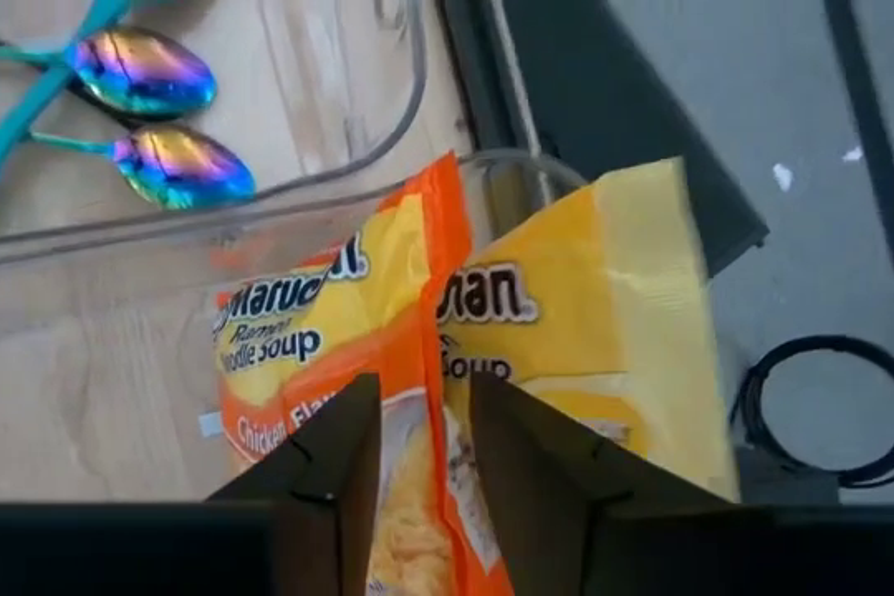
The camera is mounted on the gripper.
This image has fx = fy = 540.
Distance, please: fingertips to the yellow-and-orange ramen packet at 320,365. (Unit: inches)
1.8
